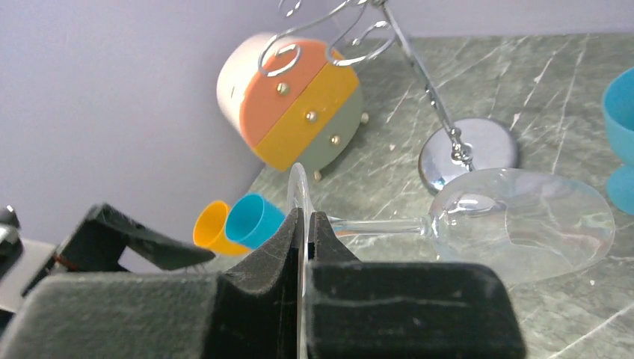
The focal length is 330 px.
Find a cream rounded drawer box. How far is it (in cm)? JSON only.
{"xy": [294, 112], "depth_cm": 55.8}
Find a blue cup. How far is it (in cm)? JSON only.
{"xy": [619, 91], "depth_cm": 28.3}
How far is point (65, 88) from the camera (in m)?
0.562
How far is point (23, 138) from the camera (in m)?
0.546
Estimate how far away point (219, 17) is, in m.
0.687
